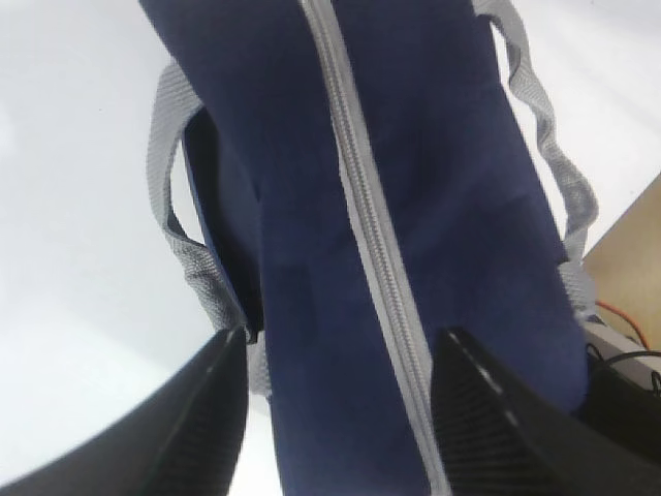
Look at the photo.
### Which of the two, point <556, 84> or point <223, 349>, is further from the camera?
point <556, 84>

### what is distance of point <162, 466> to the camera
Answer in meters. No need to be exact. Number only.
0.07

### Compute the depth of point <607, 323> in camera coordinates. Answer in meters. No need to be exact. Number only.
1.14

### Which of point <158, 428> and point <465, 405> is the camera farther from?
point <465, 405>

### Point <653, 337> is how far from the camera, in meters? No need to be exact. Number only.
1.15

